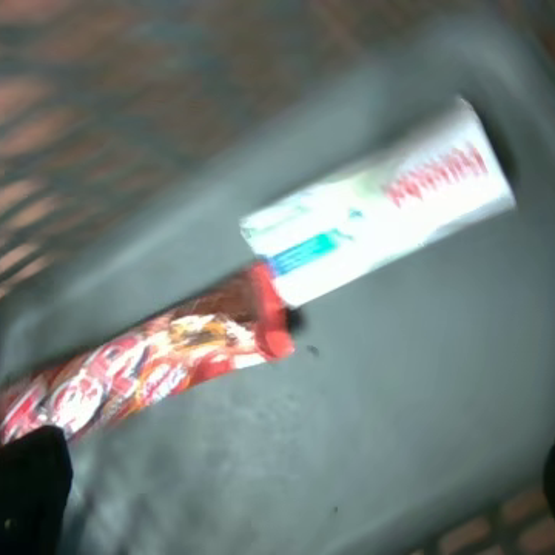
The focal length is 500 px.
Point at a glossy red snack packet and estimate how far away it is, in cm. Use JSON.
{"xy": [219, 333], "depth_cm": 26.2}
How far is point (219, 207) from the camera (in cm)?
27.6
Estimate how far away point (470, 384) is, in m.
0.27
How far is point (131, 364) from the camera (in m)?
0.26
